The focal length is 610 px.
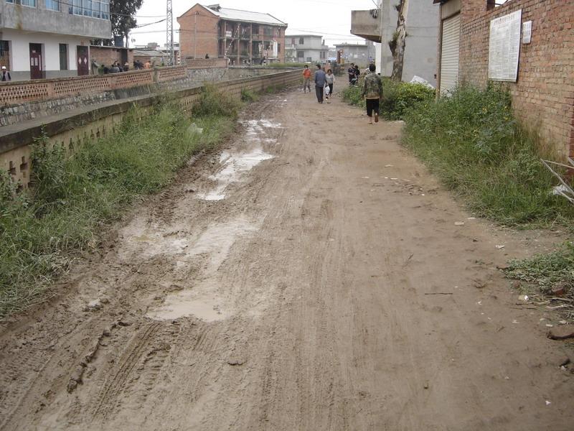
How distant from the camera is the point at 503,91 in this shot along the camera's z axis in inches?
436

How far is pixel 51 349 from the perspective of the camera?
4.50 meters

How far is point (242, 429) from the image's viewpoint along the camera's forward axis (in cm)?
356

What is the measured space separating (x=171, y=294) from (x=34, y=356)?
1446 millimetres

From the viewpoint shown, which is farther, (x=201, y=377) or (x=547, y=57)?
(x=547, y=57)

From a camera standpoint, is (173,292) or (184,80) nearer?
(173,292)

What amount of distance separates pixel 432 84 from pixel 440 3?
898 cm

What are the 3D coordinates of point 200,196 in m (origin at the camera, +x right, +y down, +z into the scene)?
(-1.30, -0.29, 9.21)

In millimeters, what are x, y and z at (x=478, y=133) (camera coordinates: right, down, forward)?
(3300, -1405, 10555)

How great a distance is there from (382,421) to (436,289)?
2208mm

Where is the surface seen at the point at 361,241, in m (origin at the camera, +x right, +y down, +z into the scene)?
(0.85, 0.30, 7.03)

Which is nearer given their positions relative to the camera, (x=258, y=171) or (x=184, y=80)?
(x=258, y=171)

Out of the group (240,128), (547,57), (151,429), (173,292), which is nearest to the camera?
(151,429)

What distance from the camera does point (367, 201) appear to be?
8.91 m

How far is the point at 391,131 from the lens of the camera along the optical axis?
16609 mm

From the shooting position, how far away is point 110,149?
9188 millimetres

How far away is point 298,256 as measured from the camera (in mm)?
6547

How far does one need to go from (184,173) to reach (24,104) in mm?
2795

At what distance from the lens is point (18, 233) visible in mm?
5953

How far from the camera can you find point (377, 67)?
39.6 metres

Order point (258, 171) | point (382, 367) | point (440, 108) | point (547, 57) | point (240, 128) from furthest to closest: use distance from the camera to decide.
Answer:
point (240, 128)
point (440, 108)
point (258, 171)
point (547, 57)
point (382, 367)

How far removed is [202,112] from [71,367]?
14.1m

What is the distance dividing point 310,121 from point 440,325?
586 inches
